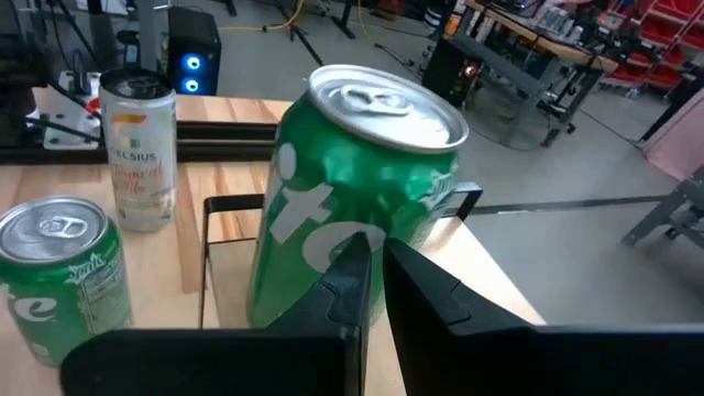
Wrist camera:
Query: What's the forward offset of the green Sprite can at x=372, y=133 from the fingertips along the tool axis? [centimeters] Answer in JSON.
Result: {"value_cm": 1.0}
